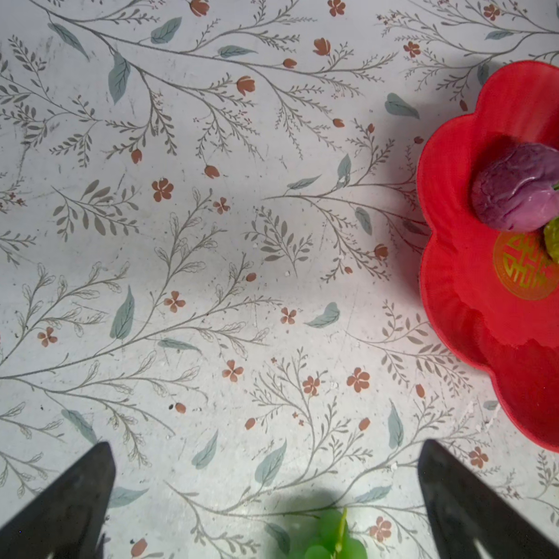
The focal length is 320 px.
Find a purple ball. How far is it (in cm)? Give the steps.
Pixel: (517, 202)
Endpoints: (501, 158), (548, 221)
Span in the image = sqrt((548 - 501)**2 + (221 - 158)**2) = 79 px
Physical span ~ 5.2 cm
Distance from the camera = focal length * physical span / span in the image = 320 * 5.2 / 79 = 21.1 cm
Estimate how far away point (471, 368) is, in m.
0.241
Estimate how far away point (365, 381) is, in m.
0.233
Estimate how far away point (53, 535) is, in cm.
6.9
